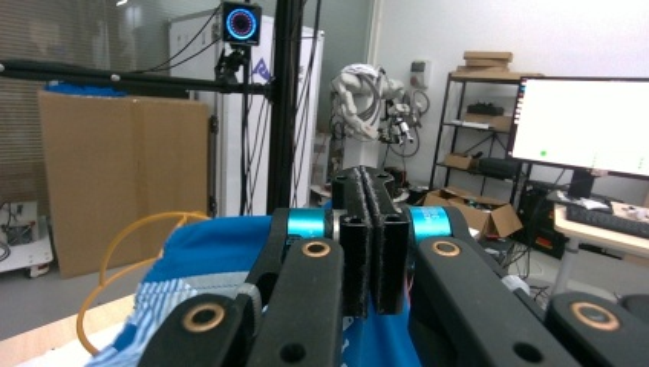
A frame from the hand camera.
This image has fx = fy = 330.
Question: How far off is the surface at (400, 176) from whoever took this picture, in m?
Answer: 3.43 m

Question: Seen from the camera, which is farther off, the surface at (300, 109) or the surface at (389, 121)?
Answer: the surface at (389, 121)

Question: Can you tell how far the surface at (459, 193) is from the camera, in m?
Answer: 2.86 m

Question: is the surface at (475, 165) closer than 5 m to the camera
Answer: yes

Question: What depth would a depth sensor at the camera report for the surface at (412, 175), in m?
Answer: 3.65 m

